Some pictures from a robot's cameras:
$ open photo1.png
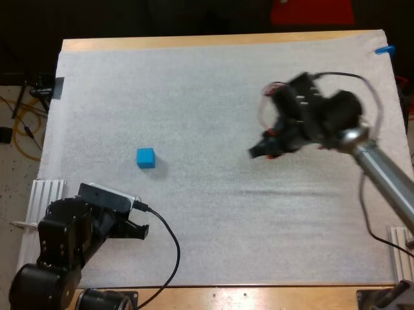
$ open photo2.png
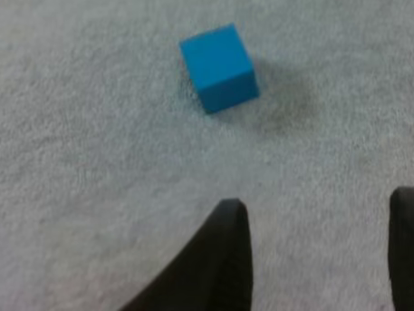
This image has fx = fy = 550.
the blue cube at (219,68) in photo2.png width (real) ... 38 mm.
